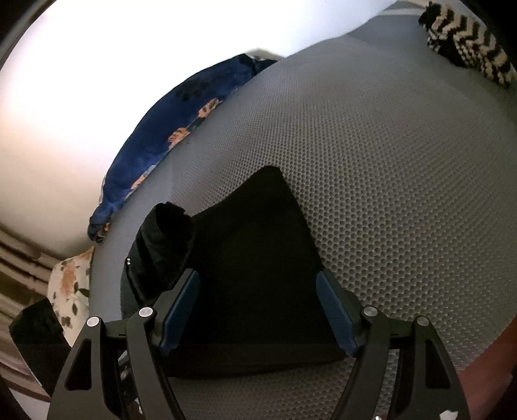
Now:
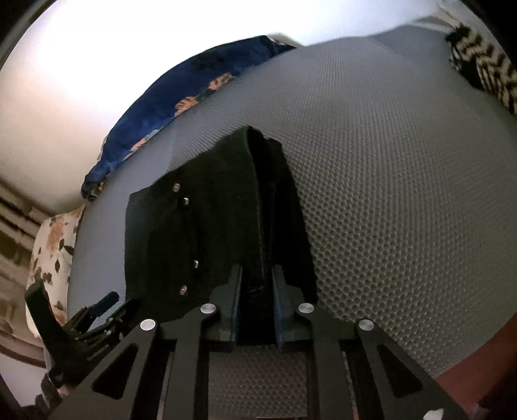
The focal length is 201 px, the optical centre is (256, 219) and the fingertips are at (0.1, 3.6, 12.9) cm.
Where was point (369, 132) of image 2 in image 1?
[361, 136]
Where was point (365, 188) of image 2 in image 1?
[366, 199]
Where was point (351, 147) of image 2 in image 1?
[346, 157]
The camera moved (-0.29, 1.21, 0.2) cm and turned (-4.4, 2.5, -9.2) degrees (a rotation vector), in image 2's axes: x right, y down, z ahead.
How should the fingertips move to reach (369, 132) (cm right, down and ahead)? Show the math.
Same point in image 1: (361, 136)
Lens distortion: too large to triangulate
Depth by eye ≈ 17.7 cm
Right of the camera ≈ 12.2 cm
Down from the camera ≈ -9.4 cm
Offset = (right, down, depth) − fingertips = (12.2, -9.4, 17.7) − (0.1, 3.6, 12.9) = (12.1, -13.0, 4.8) cm
Would the fingertips close on that exact spot? no
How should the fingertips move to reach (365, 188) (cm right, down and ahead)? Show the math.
Same point in image 1: (366, 199)
Lens distortion: too large to triangulate
Depth by eye ≈ 15.8 cm
Right of the camera ≈ 9.6 cm
Down from the camera ≈ -2.8 cm
Offset = (right, down, depth) − fingertips = (9.6, -2.8, 15.8) − (0.1, 3.6, 12.9) = (9.5, -6.4, 2.9) cm
Would the fingertips close on that exact spot? no
